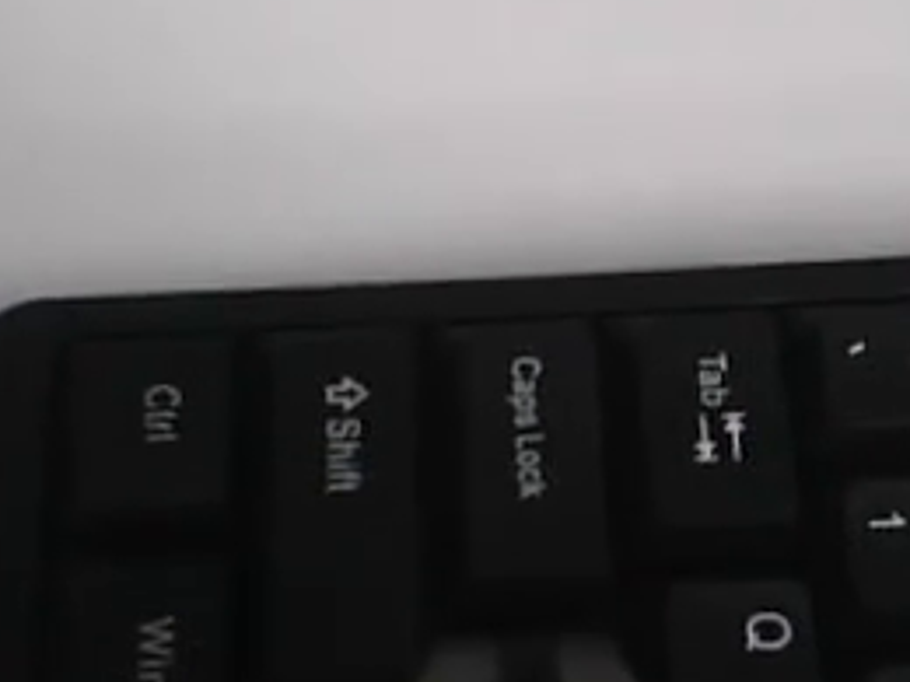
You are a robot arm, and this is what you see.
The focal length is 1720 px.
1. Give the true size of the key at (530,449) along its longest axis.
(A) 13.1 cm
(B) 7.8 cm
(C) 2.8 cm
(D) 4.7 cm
C
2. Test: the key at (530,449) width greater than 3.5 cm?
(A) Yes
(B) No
B
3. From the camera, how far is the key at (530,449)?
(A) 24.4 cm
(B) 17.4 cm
B
